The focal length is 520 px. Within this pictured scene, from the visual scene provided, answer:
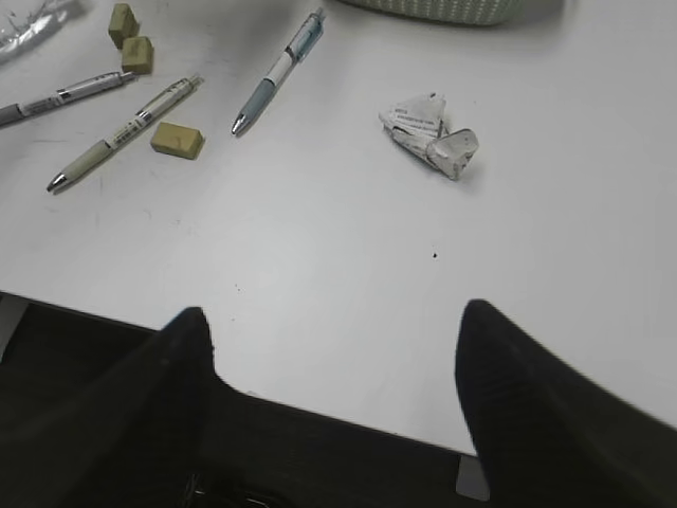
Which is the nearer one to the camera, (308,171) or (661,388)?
(661,388)

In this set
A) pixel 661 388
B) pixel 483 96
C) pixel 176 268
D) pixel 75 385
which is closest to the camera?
pixel 661 388

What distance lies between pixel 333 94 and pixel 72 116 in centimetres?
21.0

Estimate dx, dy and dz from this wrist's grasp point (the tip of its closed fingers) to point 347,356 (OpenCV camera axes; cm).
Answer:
(0.5, 5.1, 20.4)

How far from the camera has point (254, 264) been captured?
1.168ft

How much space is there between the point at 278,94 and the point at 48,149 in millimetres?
184

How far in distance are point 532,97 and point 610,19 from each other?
114mm

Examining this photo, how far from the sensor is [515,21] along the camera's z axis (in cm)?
44.7

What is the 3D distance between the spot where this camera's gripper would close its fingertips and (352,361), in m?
0.210

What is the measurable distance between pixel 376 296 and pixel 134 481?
0.268 m

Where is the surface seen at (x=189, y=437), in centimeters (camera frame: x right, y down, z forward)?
(-3.0, 4.1, 10.6)

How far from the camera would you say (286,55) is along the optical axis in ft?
1.405

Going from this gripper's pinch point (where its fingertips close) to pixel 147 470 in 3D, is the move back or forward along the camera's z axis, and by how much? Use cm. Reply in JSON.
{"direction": "back", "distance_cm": 3.7}

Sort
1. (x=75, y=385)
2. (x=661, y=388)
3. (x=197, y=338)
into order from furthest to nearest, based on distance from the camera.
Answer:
(x=75, y=385) → (x=661, y=388) → (x=197, y=338)

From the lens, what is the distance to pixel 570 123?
397 millimetres

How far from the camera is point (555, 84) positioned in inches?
16.32

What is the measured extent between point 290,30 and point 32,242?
26.6 centimetres

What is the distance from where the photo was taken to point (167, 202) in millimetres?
381

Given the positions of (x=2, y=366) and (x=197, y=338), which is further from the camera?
(x=2, y=366)

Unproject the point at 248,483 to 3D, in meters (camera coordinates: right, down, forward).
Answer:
(-0.165, 0.444, 0.932)

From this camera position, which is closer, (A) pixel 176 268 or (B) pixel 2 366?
(A) pixel 176 268

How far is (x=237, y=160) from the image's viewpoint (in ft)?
1.295

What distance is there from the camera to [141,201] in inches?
15.02

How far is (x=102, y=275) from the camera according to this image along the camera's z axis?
357 mm

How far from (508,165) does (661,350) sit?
0.508 ft

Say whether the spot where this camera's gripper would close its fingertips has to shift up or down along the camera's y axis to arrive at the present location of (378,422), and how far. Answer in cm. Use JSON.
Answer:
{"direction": "down", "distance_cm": 8.6}

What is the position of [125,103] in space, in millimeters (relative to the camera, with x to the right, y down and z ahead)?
(-174, -106, 423)
